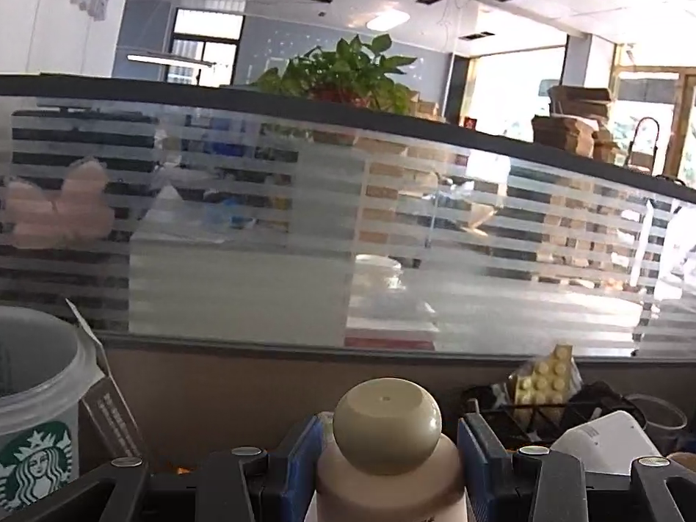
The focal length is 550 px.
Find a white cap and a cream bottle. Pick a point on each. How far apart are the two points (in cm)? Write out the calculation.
White cap: at (387, 424), depth ≈ 11.7 cm
Cream bottle: at (391, 498), depth ≈ 11.4 cm
Difference across the image ≈ 1.6 cm
Depth difference = 11.7 - 11.4 = 0.3 cm
Distance = √(difference across the image² + depth difference²) = √(1.6² + 0.3²) = 1.6 cm
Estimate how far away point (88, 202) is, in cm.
39.8
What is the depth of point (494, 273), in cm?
53.1
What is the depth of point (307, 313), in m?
0.49
